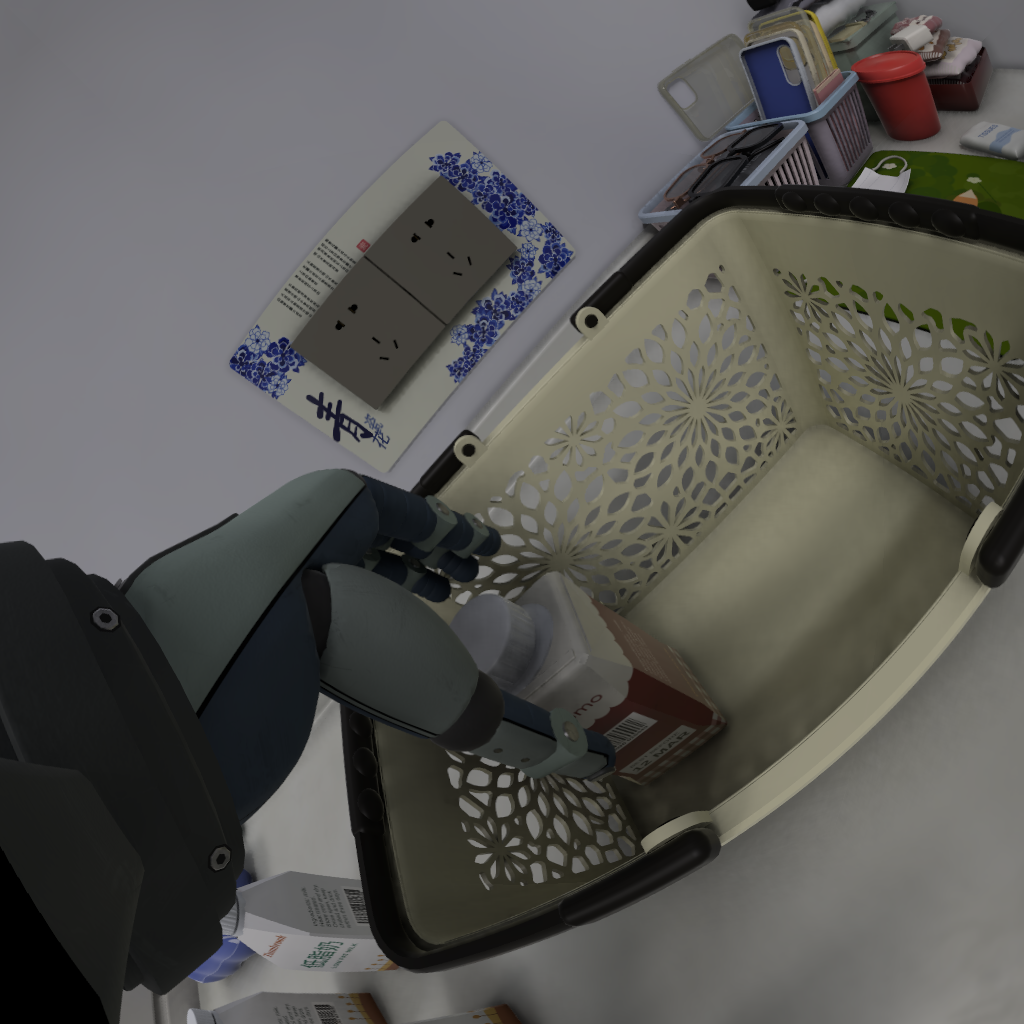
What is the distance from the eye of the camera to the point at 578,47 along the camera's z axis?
27.0cm

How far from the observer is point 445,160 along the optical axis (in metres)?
0.29

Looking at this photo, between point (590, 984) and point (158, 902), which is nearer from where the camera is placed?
point (158, 902)

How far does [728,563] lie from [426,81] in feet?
1.32

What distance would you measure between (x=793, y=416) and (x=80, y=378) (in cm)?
50.0

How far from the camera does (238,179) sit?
0.802 feet

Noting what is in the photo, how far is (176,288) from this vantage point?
0.861 ft

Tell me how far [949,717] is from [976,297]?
0.509 feet

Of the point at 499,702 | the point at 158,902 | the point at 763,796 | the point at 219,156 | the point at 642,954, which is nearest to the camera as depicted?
the point at 158,902

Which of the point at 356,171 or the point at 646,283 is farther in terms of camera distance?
the point at 356,171

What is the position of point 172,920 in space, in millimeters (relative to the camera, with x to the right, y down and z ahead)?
(-34, 40, 25)

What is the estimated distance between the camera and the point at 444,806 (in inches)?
5.48

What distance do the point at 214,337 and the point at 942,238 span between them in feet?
1.35

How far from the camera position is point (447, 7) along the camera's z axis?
0.22 metres

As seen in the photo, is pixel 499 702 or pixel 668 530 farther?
pixel 668 530

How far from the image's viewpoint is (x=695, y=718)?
0.17 m

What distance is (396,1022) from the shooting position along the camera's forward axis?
0.18m

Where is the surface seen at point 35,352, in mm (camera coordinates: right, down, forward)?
(-380, -127, 225)

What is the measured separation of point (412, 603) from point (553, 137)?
0.40 m

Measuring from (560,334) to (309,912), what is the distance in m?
0.46

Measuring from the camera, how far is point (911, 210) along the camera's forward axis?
82mm

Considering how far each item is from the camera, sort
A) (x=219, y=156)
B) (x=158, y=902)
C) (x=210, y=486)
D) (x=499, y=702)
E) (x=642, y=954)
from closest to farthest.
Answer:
1. (x=158, y=902)
2. (x=499, y=702)
3. (x=642, y=954)
4. (x=219, y=156)
5. (x=210, y=486)

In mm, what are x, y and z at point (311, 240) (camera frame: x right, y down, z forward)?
(-148, -200, 288)
